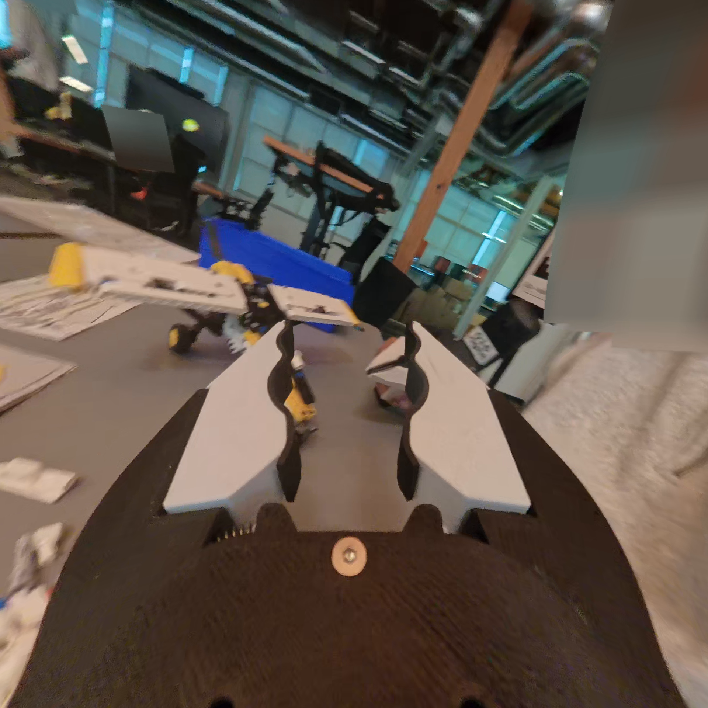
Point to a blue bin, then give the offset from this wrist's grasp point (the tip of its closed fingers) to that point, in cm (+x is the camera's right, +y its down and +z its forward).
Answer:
[276, 260], offset (-13.7, -14.9, 36.9)

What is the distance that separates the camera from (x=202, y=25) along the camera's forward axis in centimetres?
468.7

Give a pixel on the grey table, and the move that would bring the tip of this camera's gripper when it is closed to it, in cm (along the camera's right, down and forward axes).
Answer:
(115, 402), offset (-18.3, 5.2, 7.5)

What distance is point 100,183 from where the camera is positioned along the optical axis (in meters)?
2.02

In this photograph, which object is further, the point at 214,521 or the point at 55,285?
the point at 55,285

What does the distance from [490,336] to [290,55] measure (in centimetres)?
583.1

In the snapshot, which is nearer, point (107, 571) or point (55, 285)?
point (107, 571)

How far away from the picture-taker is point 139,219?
6.633ft

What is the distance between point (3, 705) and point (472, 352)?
0.38m

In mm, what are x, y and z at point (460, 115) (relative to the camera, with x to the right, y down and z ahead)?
(890, -1997, 2485)

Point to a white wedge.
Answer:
(385,364)

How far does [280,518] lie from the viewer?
59 millimetres

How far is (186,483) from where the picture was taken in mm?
65

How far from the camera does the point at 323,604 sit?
45mm

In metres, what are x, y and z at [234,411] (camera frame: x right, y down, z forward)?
(-0.034, 0.016, 0.084)

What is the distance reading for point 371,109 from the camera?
467.3 cm

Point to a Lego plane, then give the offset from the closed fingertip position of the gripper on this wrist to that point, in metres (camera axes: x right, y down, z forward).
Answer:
(165, 279), offset (-0.150, -0.045, 0.084)

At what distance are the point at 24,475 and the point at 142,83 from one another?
711.4cm

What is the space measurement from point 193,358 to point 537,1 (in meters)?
3.09

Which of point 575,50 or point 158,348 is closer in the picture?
point 158,348

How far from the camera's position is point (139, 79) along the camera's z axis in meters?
4.72
